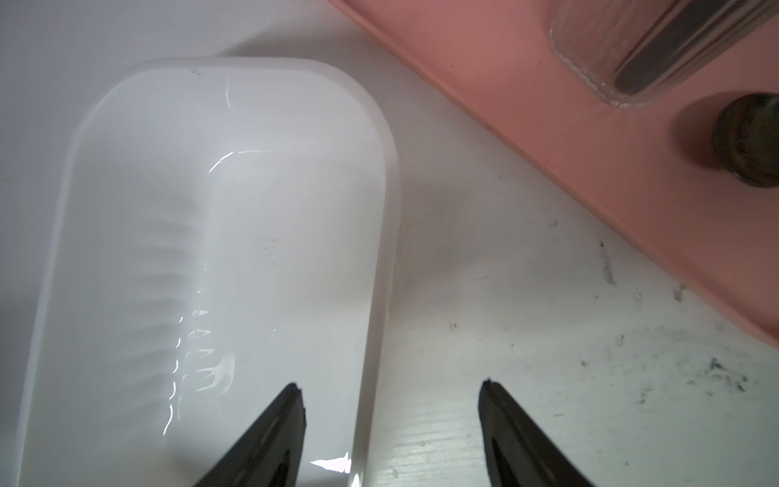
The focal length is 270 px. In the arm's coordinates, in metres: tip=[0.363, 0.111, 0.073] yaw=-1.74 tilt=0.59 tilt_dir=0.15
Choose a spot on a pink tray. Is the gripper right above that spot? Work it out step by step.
Pink tray: at (702, 222)
Going straight down, the gripper lands at: (413, 346)
Error right in the image ≈ 0.141 m
Error up in the image ≈ 0.065 m
Image right, in the arm's axes = (cos(yaw), sin(yaw)) = (cos(-1.74), sin(-1.74)) = (-0.168, -0.986)
Image up, in the arm's axes = (-sin(yaw), cos(yaw)) = (0.986, -0.168)
Move = error right · image right + error up · image up = 0.141 · (-0.168, -0.986) + 0.065 · (0.986, -0.168) = (0.040, -0.150) m
Target = tip + move = (0.363, 0.111) + (0.040, -0.150) = (0.403, -0.039) m
Distance to move = √(0.040² + (-0.150)²) = 0.155 m
Lined up (within 0.02 m)? 0.155 ≥ 0.02, so no
